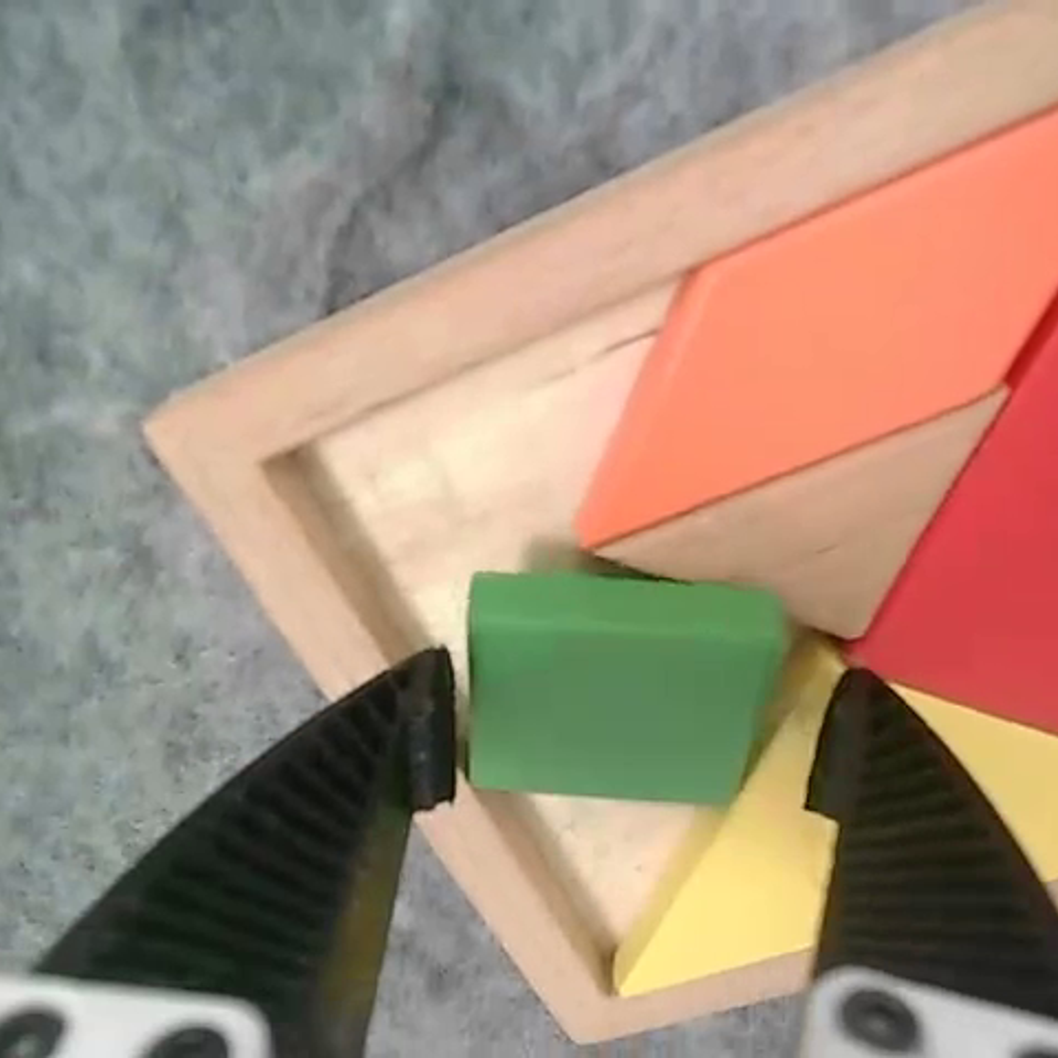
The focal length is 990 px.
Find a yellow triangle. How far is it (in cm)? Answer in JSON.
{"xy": [748, 880], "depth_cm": 14.1}
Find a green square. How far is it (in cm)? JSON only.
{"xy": [627, 679], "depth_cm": 11.6}
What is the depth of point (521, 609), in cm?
11.3
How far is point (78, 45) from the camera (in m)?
0.10
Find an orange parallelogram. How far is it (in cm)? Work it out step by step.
Position in the image: (832, 331)
Edge pixels: (846, 203), (940, 415)
Apparent size = sqrt((940 - 846)^2 + (415 - 203)^2) = 232 px
Actual size ≈ 2.5 cm
Distance = focal length * actual size / apparent size = 990 * 2.5 / 232 = 10.7 cm
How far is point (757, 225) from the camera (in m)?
0.10
